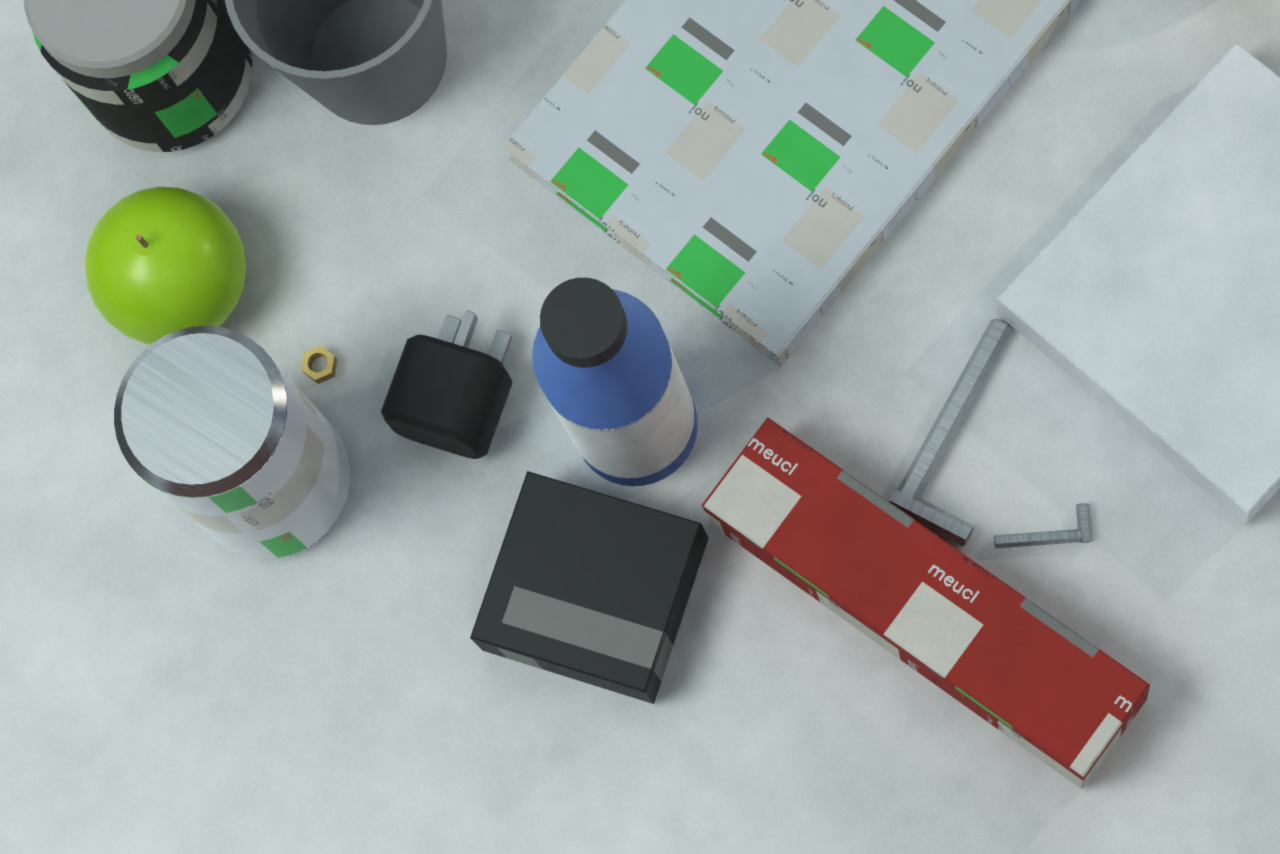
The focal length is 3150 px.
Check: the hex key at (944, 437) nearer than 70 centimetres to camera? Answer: No.
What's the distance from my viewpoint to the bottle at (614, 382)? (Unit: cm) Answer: 115 centimetres.
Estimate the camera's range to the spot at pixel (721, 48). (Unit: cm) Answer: 129 centimetres.
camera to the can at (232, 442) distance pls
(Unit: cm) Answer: 117 centimetres.
